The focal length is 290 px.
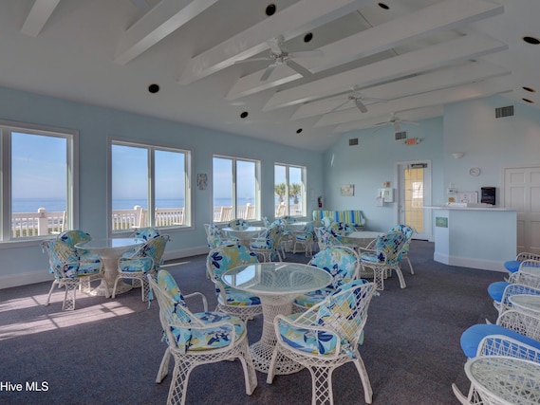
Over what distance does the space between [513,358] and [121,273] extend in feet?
13.3

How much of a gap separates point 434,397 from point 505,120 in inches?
262

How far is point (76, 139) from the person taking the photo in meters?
5.06

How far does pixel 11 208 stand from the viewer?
4.56 m

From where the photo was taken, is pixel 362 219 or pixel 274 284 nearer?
pixel 274 284

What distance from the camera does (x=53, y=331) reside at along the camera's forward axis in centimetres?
300

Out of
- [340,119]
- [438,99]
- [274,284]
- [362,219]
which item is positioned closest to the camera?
[274,284]

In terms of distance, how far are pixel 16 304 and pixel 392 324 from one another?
463 centimetres

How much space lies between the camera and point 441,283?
185 inches

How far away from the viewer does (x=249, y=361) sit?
6.80 ft

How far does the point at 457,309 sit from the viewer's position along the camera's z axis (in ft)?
11.8

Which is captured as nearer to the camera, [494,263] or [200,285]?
[200,285]

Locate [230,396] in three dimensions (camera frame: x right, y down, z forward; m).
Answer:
(-0.28, 1.36, 2.03)

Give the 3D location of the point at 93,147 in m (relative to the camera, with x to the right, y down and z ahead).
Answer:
(-3.24, -1.01, 5.29)

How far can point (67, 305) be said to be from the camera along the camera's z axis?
3702 mm

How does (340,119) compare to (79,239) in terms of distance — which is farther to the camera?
(340,119)

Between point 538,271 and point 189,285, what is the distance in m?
4.32

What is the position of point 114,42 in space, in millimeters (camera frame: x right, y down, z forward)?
(-2264, -2329, 4197)

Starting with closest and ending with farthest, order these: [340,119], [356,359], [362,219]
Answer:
[356,359] → [340,119] → [362,219]

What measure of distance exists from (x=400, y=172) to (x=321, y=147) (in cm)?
279

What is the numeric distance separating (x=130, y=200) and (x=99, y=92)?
83.3 inches

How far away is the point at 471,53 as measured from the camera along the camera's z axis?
415 centimetres

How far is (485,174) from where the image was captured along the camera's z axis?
21.8 ft
